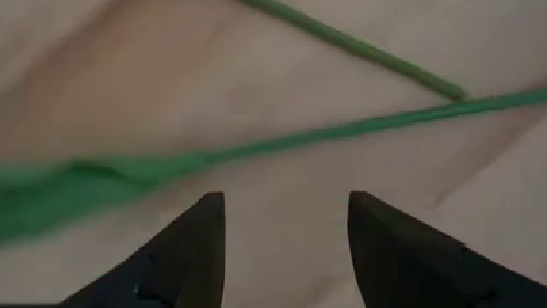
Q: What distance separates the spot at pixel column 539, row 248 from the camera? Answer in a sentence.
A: The distance between the lens and the spot at pixel column 539, row 248 is 18 cm.
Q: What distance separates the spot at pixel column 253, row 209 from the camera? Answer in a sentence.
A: The distance between the lens and the spot at pixel column 253, row 209 is 17 cm.
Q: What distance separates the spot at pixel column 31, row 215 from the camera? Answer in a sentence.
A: The distance between the lens and the spot at pixel column 31, row 215 is 16 cm.
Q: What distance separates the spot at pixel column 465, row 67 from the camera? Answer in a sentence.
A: The distance between the lens and the spot at pixel column 465, row 67 is 17 cm.
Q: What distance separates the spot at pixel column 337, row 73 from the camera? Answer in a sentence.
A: The distance between the lens and the spot at pixel column 337, row 73 is 16 cm.
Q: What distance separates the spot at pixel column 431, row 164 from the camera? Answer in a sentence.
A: The distance between the lens and the spot at pixel column 431, row 164 is 17 cm.
